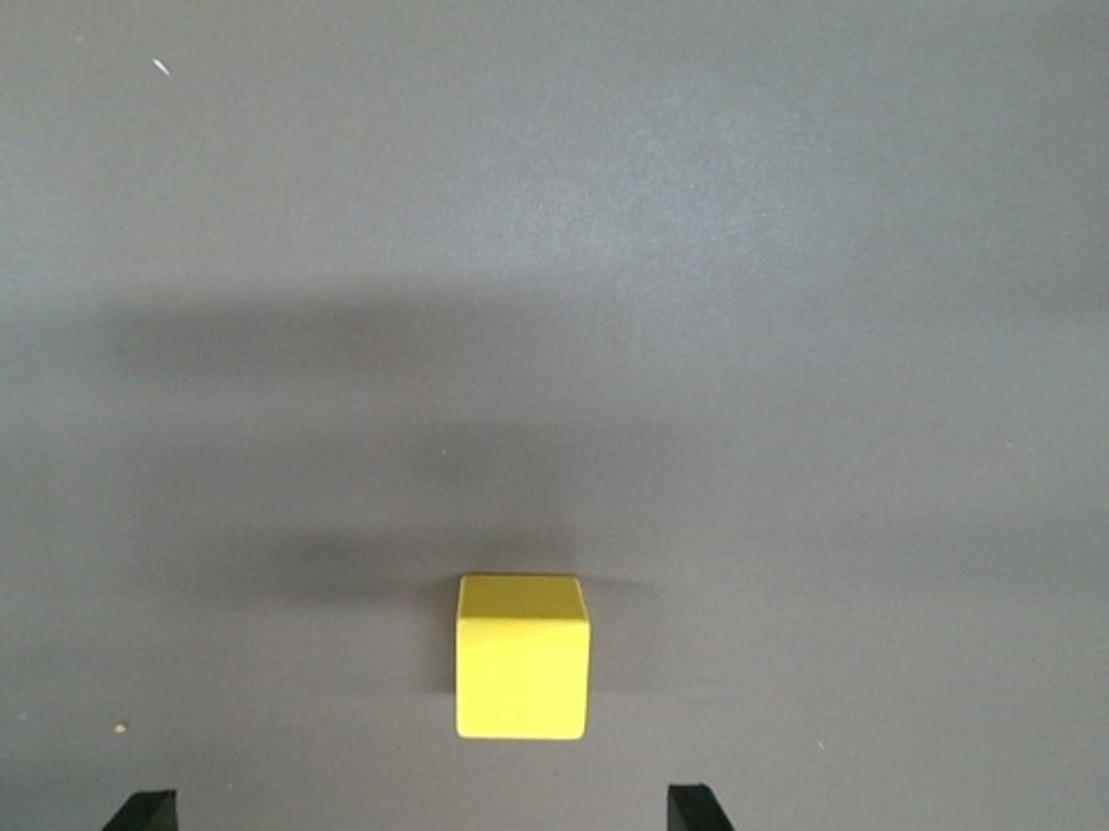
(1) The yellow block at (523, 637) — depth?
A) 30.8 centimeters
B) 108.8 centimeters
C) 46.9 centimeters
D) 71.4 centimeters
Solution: A)
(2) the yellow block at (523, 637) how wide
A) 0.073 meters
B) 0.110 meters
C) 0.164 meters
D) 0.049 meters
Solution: D)
